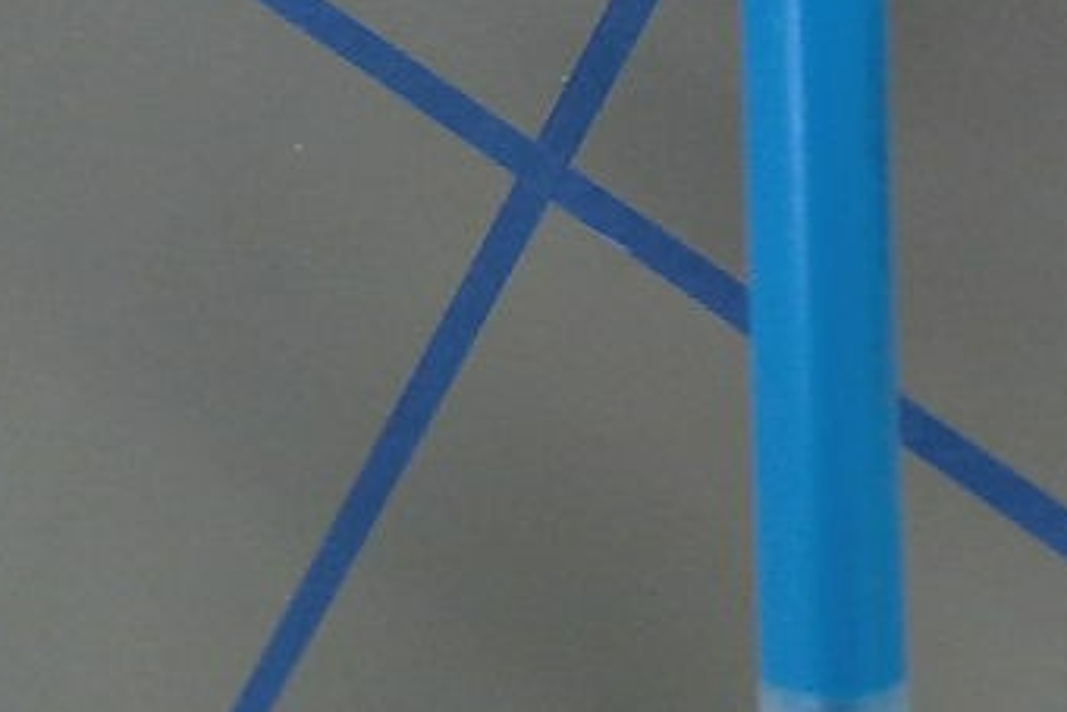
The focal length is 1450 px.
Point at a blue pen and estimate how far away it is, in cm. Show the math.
Location: (823, 315)
Opposite edges: (752, 355), (896, 351)
Size in the image = √((896 − 752)² + (355 − 351)²) = 144 px
Real size ≈ 1.5 cm
Depth = focal length × real size ÷ size in the image = 1450 × 1.5 ÷ 144 = 15.1 cm
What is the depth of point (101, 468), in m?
0.408
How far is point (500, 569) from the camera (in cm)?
37.1
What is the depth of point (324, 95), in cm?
36.0
